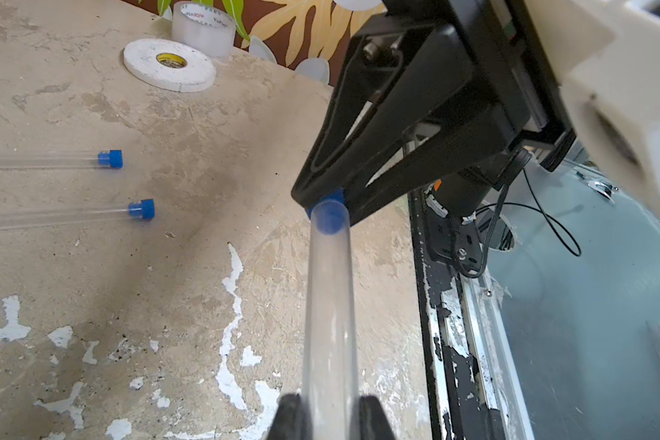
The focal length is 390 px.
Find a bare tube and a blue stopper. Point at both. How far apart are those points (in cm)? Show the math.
Bare tube: pixel (328, 393), depth ≈ 9.0 cm
Blue stopper: pixel (141, 210), depth ≈ 34.6 cm
Difference across the image ≈ 17.1 cm
Depth difference = 34.6 − 9.0 = 25.6 cm
Distance = √(difference across the image² + depth difference²) = √(17.1² + 25.6²) = 30.8 cm
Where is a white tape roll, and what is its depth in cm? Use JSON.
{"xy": [171, 66], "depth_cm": 54.9}
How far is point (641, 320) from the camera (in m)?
0.510
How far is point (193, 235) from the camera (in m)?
0.359
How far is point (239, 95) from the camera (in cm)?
57.0
